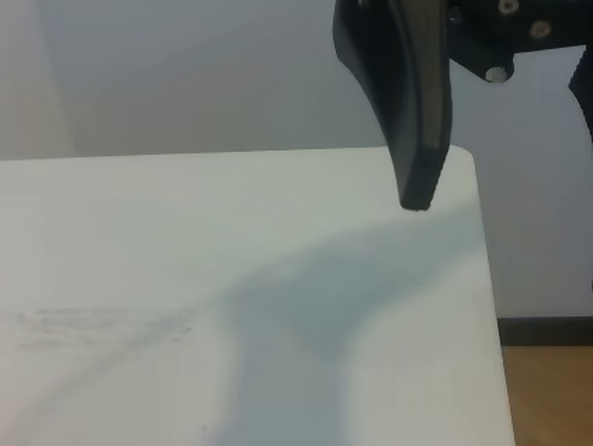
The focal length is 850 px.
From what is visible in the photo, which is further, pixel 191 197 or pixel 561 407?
pixel 561 407

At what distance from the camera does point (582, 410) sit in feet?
4.83

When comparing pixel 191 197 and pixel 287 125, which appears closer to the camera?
pixel 191 197

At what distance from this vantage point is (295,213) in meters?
0.60

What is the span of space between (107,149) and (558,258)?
0.73 meters

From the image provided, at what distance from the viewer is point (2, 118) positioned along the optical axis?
3.494ft

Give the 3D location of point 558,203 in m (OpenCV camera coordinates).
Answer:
(0.406, -0.031, 1.308)

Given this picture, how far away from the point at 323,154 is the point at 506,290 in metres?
0.87

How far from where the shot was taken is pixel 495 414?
0.46m

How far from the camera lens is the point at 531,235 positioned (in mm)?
1354

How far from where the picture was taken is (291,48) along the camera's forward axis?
3.688ft

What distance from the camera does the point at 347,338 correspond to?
50.5 centimetres

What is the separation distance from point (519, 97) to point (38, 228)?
0.78 metres

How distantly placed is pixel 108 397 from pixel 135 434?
3.2 centimetres

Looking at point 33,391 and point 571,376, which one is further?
point 571,376

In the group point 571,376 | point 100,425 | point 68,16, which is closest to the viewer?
point 100,425

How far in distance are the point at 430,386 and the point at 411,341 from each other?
0.04m

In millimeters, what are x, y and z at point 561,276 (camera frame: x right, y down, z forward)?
(446, 89, 1414)

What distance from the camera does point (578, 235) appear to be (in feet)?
4.43

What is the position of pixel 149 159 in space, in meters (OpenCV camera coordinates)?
(-0.112, -0.048, 0.665)

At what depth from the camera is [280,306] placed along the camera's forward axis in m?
0.53

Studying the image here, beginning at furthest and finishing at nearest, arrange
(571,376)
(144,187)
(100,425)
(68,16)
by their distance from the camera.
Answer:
(571,376) > (68,16) > (144,187) > (100,425)

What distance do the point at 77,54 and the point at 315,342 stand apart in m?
0.76
